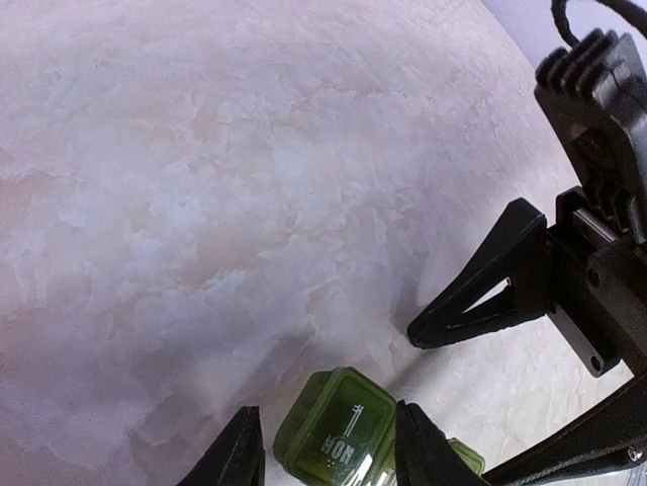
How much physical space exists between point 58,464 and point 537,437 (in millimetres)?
257

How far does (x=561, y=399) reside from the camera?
21.0cm

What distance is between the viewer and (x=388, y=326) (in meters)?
0.15

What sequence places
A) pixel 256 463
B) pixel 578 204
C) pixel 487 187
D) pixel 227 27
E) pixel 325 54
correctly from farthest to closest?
1. pixel 487 187
2. pixel 325 54
3. pixel 227 27
4. pixel 578 204
5. pixel 256 463

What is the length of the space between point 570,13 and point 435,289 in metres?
0.63

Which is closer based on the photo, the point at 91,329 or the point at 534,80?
the point at 91,329

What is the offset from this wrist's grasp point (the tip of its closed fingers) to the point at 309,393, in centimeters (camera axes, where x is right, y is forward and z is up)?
(-0.6, 2.0, 0.0)

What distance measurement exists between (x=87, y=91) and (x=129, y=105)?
0.02m

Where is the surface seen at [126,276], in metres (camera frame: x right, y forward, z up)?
(-0.067, 0.109, -0.011)

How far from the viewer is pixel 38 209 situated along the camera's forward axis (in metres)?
0.10

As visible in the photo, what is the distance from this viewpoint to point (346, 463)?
98mm

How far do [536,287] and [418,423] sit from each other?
10.7 cm

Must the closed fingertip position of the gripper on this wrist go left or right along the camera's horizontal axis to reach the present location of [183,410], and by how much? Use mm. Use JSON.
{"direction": "left", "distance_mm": 48}

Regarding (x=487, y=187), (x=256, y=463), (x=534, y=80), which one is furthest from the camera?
(x=534, y=80)

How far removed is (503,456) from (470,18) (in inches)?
19.37

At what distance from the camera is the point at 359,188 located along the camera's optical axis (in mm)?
173

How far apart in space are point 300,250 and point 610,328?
0.446 ft

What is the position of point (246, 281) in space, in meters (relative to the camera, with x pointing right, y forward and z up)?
(-0.029, 0.130, -0.014)

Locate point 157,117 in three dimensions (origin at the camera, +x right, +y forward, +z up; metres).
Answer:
(-0.070, 0.132, 0.053)

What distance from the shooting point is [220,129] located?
5.75 inches

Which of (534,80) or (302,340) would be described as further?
(534,80)

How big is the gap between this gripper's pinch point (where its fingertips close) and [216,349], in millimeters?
46

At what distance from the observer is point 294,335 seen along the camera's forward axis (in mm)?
132

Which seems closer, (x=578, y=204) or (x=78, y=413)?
(x=78, y=413)

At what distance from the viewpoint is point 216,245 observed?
0.13 metres

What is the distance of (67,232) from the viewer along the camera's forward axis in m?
0.10

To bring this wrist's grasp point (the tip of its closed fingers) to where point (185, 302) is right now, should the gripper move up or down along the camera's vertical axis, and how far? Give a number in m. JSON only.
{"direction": "up", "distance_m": 0.031}
